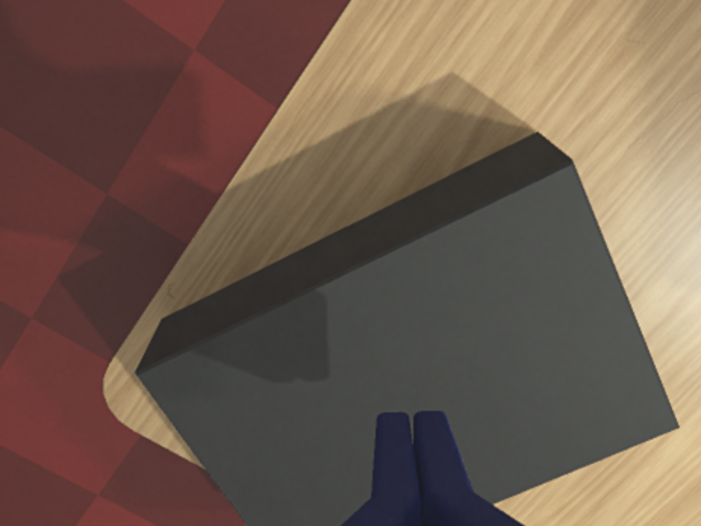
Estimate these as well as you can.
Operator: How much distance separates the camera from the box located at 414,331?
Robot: 18.3 cm from the camera.
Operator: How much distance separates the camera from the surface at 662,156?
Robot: 20.2 cm from the camera.
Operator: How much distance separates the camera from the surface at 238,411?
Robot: 19.1 cm from the camera.
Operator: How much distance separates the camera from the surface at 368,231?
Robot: 19.4 cm from the camera.
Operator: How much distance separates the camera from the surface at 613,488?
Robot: 24.4 cm from the camera.
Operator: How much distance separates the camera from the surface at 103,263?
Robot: 21.1 cm from the camera.
